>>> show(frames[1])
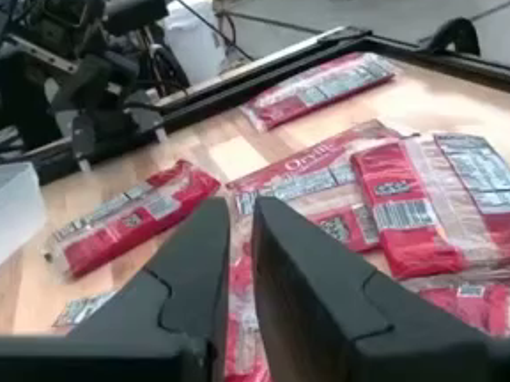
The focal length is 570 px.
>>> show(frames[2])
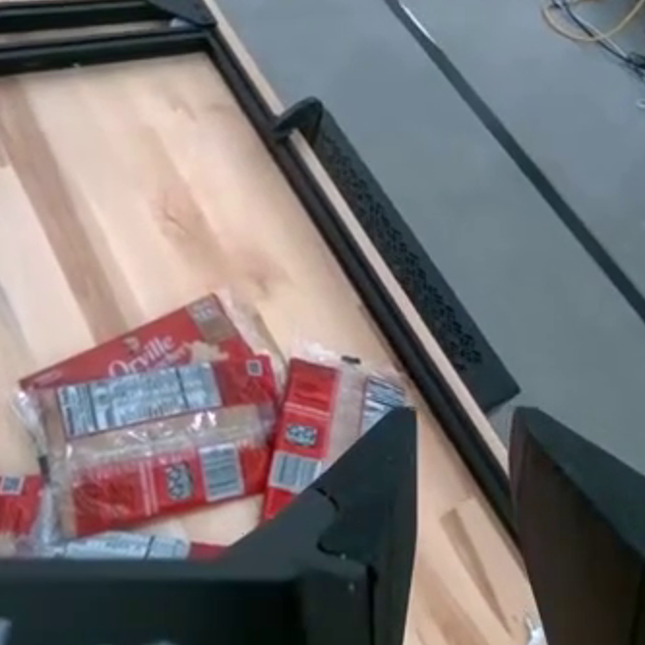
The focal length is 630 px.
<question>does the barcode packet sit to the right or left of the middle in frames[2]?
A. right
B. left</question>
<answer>B</answer>
